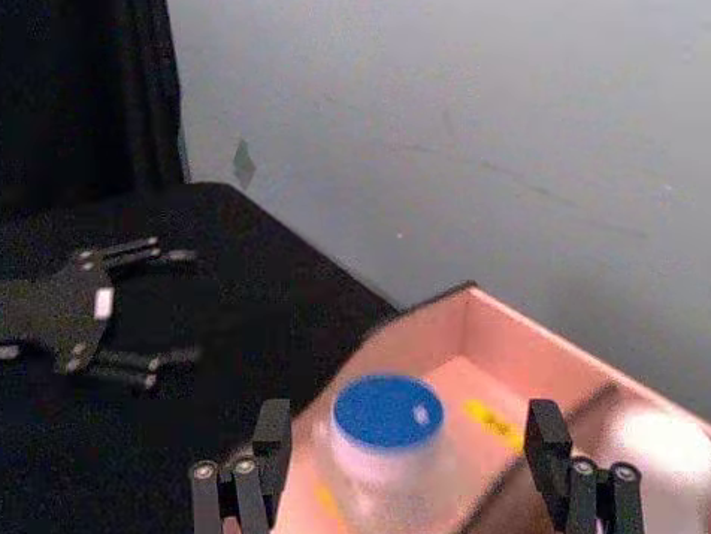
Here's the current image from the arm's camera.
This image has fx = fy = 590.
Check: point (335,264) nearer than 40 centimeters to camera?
no
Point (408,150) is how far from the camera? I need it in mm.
520 millimeters
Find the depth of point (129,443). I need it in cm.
44.5 centimeters
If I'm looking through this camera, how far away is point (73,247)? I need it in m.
0.705 meters
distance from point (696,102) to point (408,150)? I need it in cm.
25.5 centimeters
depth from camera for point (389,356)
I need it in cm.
35.4 centimeters
